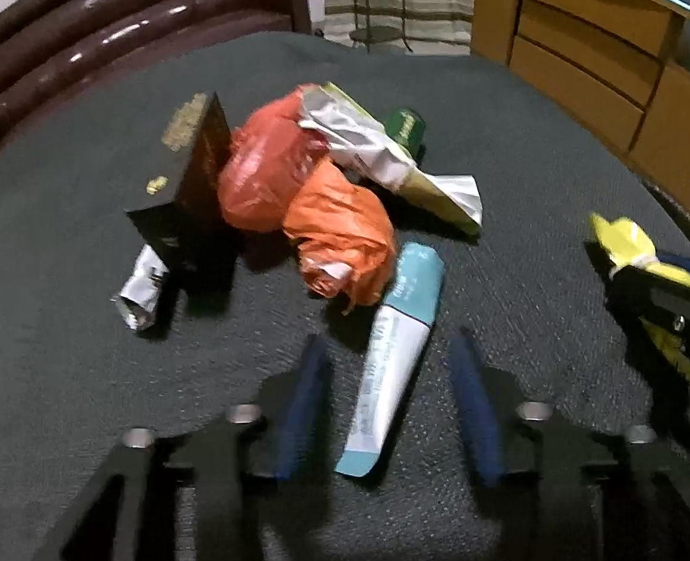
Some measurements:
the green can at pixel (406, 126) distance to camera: 0.159 m
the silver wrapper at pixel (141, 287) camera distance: 0.131 m
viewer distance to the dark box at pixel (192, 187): 0.127 m
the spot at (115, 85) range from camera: 0.360 m
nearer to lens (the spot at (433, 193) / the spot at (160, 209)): The spot at (160, 209)
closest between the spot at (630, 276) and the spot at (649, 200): The spot at (630, 276)
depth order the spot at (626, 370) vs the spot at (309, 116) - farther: The spot at (309, 116)
